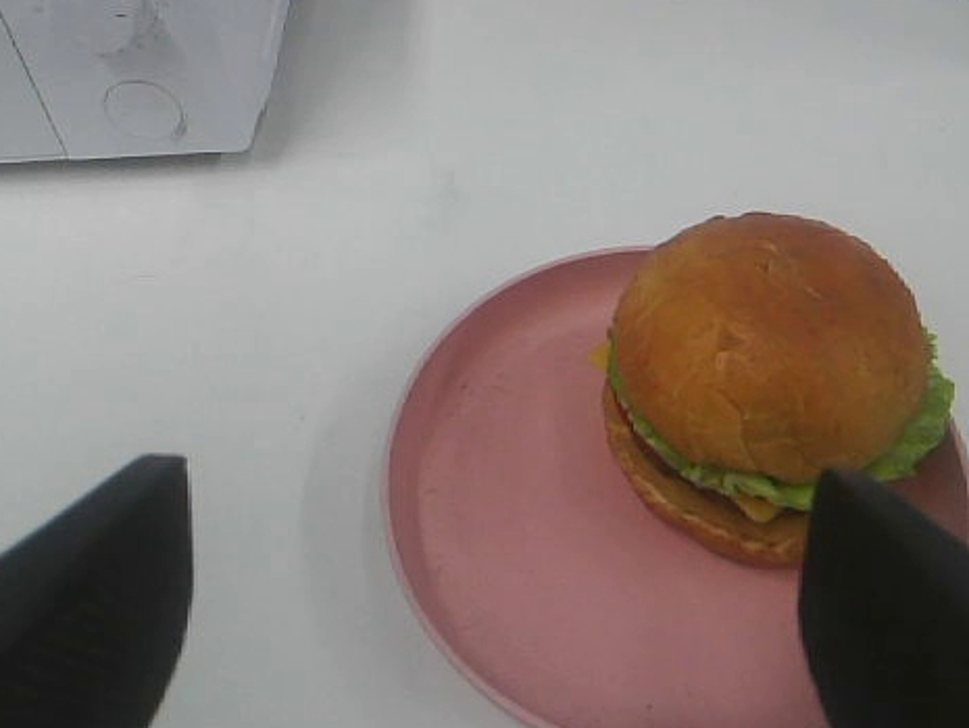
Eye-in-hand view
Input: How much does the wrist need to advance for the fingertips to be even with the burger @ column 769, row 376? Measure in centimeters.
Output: 17.3
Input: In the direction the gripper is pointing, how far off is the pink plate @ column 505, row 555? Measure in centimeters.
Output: 20.5
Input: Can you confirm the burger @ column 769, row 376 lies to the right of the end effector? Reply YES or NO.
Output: YES.
